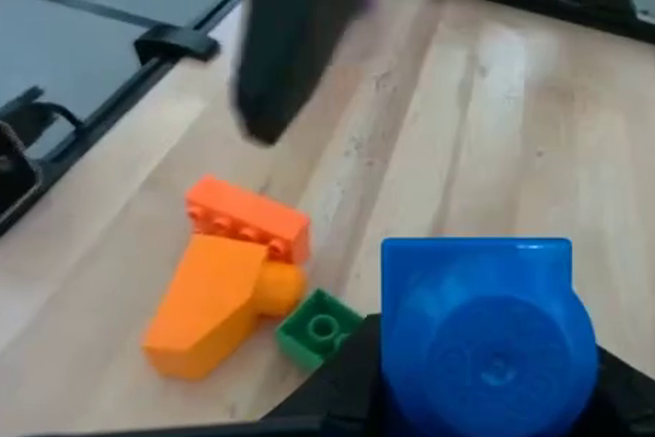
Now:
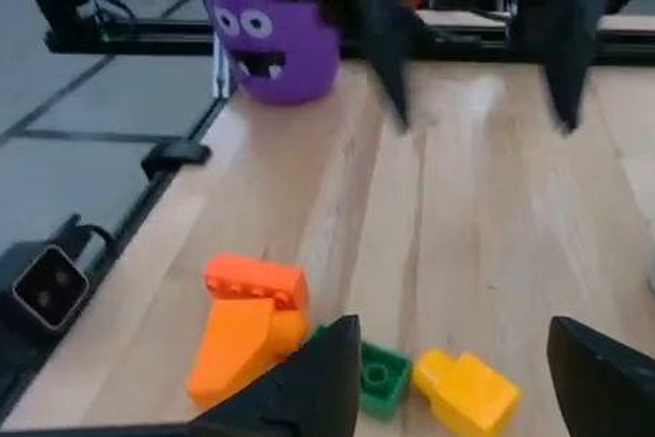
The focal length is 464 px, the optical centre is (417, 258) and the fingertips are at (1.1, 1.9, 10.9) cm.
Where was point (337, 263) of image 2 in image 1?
[348, 217]
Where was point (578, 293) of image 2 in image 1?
[618, 307]
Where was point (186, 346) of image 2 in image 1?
[151, 281]
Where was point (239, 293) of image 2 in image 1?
[226, 230]
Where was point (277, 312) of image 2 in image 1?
[270, 263]
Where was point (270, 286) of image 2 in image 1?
[265, 229]
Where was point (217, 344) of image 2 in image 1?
[190, 290]
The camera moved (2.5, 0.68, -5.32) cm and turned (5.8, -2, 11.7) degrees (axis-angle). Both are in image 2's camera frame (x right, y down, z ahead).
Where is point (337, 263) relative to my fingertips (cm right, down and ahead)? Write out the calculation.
Match in image 1: (348, 217)
Lens distortion: small
Corrected for the turn = (348, 217) rotated by (-5.8, 2, -11.7) degrees = (362, 277)
Shift in x = 362 − 337 = 25 px
Pixels from centre = 362 − 417 = -55 px
Depth = (focal length × move right − pixels from centre × move ahead) / shift = (464 × 2.5 − (-55) × (-5.32)) / 25 = (1160 − 292.6) / 25 = 867.4 / 25 = 34.7 cm
Right of the camera = (x − centre x) × depth / focal length = (337 − 417) × 34.7 / 464 = -6.0 cm
Down from the camera = (y − centre y) × depth / focal length = (263 − 258) × 34.7 / 464 = 0.4 cm
Offset = (right, down, depth) − fingertips = (-6.0, 0.4, 34.7) − (1.1, 1.9, 10.9) = (-7.1, -1.5, 23.8) cm
Between the fingers? no
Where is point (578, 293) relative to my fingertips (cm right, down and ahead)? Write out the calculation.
Match in image 1: (618, 307)
Lens distortion: small
Corrected for the turn = (618, 307) rotated by (-5.8, 2, -11.7) degrees = (651, 311)
Shift in x = 651 − 578 = 73 px
Pixels from centre = 651 − 417 = 234 px
Depth = (focal length × move right − pixels from centre × move ahead) / shift = (464 × 2.5 − 234 × (-5.32)) / 73 = (1160 − (-1244.88)) / 73 = 2404.88 / 73 = 32.9 cm
Right of the camera = (x − centre x) × depth / focal length = (578 − 417) × 32.9 / 464 = 11.4 cm
Down from the camera = (y − centre y) × depth / focal length = (293 − 258) × 32.9 / 464 = 2.5 cm
Offset = (right, down, depth) − fingertips = (11.4, 2.5, 32.9) − (1.1, 1.9, 10.9) = (10.3, 0.6, 22.0) cm
Between the fingers? no
